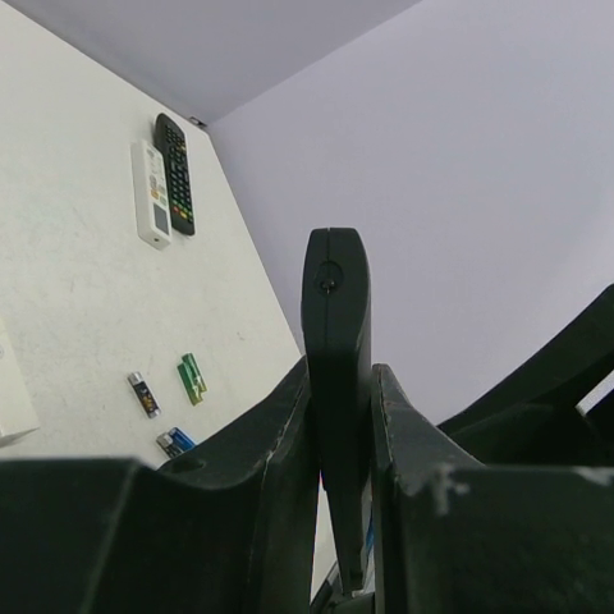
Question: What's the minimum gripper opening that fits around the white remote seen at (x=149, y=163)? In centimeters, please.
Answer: Roughly 3.8 centimeters

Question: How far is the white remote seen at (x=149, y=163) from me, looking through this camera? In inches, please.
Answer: Roughly 23.7 inches

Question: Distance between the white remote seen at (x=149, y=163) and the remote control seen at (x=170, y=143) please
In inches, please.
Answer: Roughly 3.2 inches

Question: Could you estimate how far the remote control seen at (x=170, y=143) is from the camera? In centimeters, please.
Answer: Roughly 66.9 centimeters

